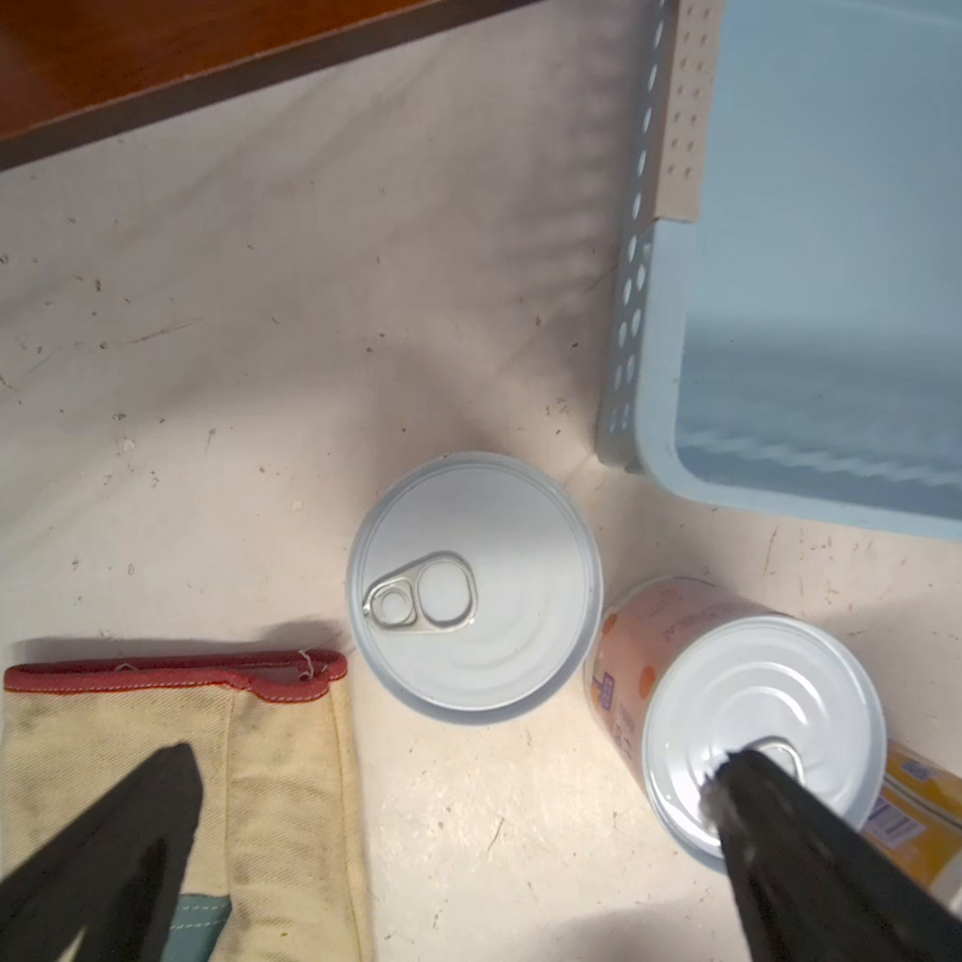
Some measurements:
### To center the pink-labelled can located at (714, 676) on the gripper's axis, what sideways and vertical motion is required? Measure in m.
It's 0.075 m to the right and 0.036 m down in the gripper's frame.

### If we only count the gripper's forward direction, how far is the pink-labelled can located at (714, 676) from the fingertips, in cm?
About 5.7 cm.

